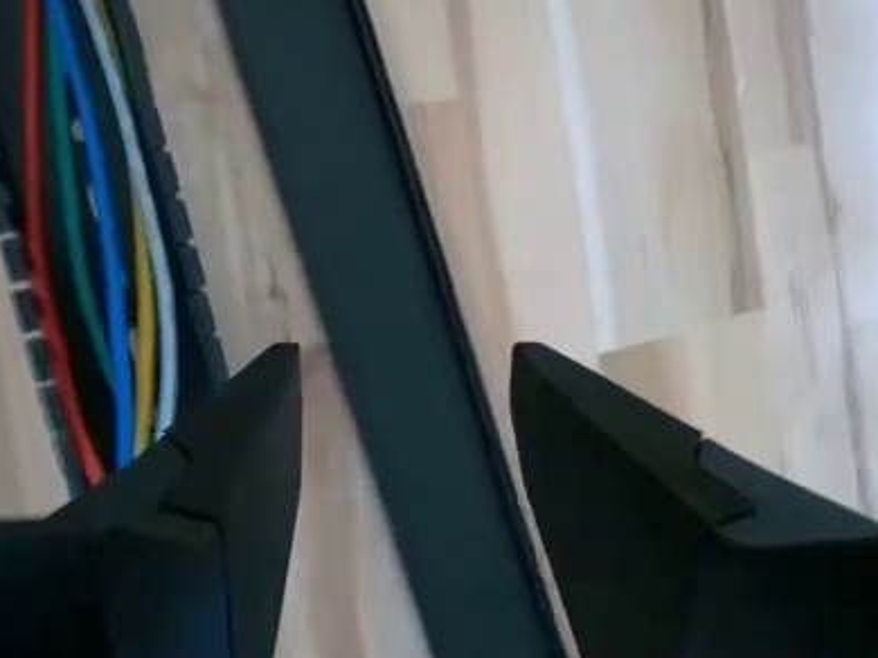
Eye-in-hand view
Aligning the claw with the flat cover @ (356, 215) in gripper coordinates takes 1.0cm left and 2.3cm down.
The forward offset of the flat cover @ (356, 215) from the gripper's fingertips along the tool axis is 16.2cm.
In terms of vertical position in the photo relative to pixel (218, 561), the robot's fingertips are further up.
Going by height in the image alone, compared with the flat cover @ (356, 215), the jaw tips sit lower.
